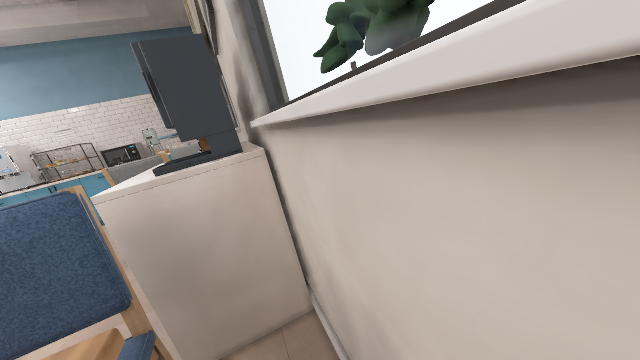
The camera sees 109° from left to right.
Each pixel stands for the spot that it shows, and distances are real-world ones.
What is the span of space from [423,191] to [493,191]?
0.060 meters

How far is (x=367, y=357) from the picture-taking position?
22.56 inches

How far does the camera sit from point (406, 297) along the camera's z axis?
29.0 centimetres

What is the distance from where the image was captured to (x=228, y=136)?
957 millimetres

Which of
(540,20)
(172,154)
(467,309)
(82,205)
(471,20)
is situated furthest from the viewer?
(172,154)

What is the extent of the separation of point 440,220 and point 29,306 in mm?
917

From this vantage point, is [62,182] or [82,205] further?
[62,182]

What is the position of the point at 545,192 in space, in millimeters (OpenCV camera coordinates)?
(116, 6, 119)

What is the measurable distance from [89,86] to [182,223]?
15.744ft

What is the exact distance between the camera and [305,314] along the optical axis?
1.178m

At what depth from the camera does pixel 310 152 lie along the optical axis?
18.03 inches

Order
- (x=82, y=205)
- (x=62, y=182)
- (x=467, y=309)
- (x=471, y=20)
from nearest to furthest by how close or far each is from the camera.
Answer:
(x=471, y=20) < (x=467, y=309) < (x=82, y=205) < (x=62, y=182)

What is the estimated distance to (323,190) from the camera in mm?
461

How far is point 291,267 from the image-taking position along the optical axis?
3.618ft

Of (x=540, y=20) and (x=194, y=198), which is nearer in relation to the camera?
(x=540, y=20)

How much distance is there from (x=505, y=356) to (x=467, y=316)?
32mm

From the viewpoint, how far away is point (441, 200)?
0.185 metres

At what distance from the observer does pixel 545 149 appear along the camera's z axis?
11.3cm

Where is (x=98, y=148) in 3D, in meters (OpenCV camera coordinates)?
(-3.893, -0.554, 4.066)

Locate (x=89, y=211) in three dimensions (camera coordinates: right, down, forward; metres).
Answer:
(-0.603, 0.082, 0.605)

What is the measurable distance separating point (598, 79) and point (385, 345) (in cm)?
47.5

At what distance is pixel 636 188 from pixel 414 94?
3.67 inches

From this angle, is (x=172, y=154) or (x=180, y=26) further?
(x=180, y=26)
